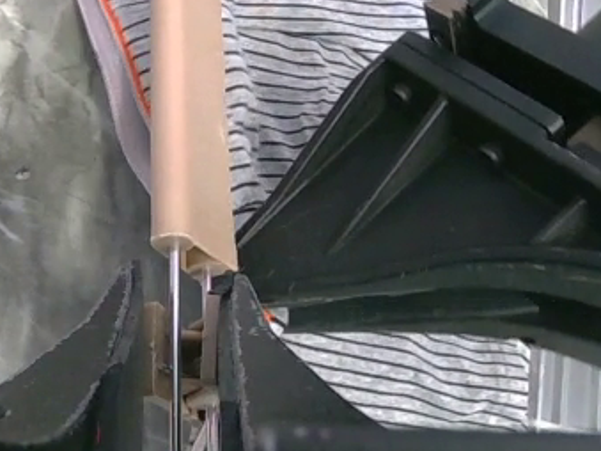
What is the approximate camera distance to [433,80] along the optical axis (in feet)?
0.566

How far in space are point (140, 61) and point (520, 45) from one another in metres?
0.133

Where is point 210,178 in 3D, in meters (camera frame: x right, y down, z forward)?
(-0.022, -0.011, 0.163)

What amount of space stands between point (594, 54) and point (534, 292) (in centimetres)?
5.9

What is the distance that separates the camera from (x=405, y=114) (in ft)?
0.612

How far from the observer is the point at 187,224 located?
0.486 feet

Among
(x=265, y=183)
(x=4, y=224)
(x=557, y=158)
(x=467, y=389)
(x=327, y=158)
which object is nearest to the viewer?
(x=557, y=158)

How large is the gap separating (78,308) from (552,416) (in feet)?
0.809

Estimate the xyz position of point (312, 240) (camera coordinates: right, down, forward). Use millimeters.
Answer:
(3, 4, 180)

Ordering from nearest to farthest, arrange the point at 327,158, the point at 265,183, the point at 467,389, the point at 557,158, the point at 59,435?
the point at 59,435
the point at 557,158
the point at 327,158
the point at 265,183
the point at 467,389

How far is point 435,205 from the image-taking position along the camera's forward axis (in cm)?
17.4

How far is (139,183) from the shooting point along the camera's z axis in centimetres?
24.9

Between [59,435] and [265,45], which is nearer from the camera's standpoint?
[59,435]

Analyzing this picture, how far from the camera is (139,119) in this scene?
24.2 centimetres

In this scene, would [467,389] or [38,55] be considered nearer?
[38,55]

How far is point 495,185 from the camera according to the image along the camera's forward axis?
0.171 m

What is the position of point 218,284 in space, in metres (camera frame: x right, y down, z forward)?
(-0.019, 0.013, 0.156)

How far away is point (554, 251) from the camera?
15.2 cm

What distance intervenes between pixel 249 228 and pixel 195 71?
1.76 inches

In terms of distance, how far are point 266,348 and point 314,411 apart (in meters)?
0.022

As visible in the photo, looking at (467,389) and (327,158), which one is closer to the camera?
(327,158)

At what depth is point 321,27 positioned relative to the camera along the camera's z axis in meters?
0.303

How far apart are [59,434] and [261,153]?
0.217 meters
